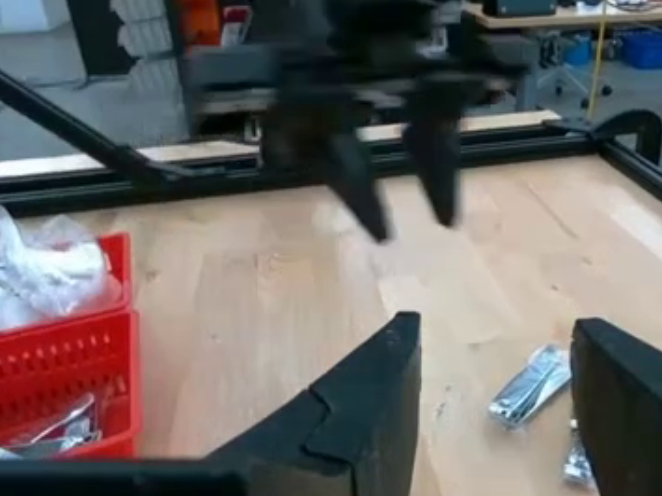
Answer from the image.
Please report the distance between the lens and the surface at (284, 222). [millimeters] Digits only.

596

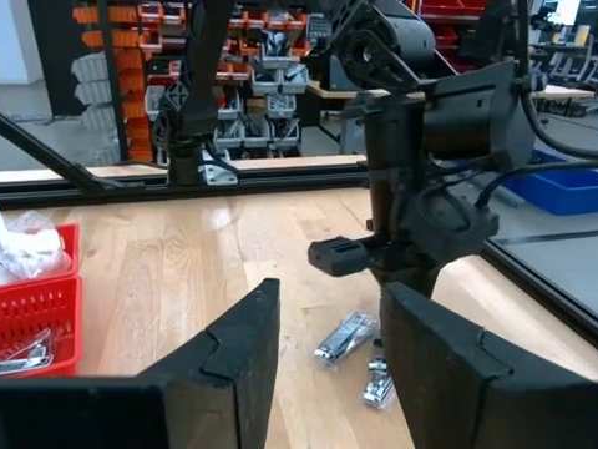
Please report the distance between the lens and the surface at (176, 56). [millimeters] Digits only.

2305

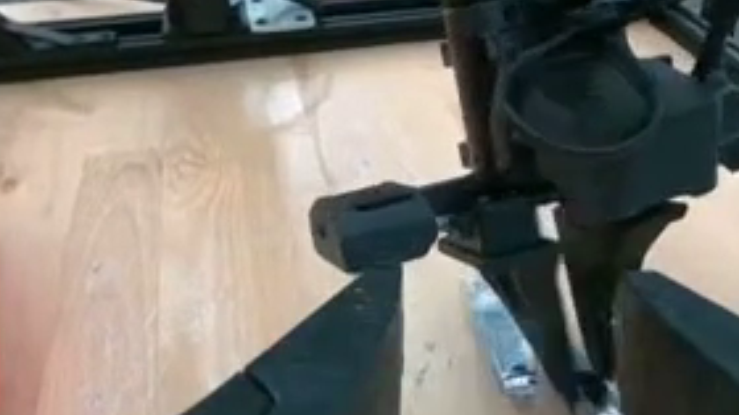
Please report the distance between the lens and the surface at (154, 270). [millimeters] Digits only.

435

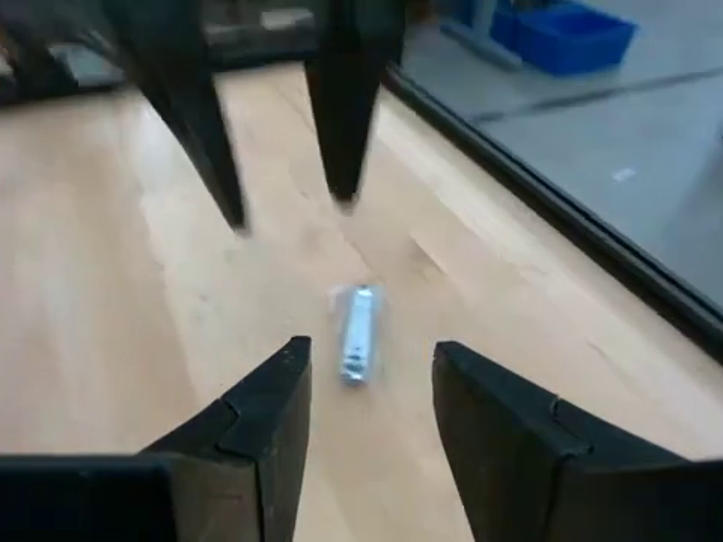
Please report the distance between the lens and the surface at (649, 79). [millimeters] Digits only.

2733

